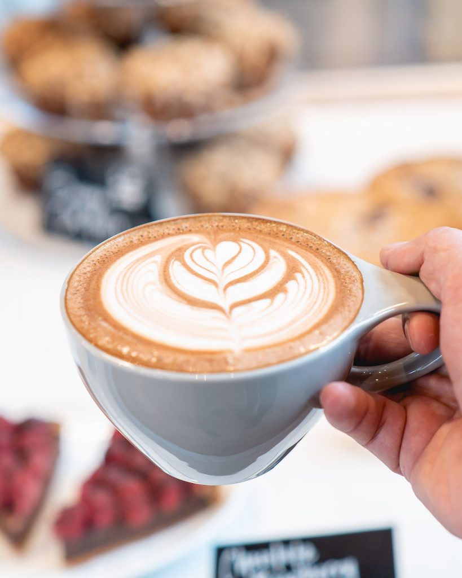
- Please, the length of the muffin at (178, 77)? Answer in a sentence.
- The object referred to as the muffin at (178, 77) is roughly 76 mm long.
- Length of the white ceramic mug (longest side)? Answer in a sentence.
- End to end, the white ceramic mug spans about 119 mm.
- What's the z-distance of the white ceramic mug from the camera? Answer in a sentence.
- The camera's distance to the white ceramic mug comes out to 333 mm.
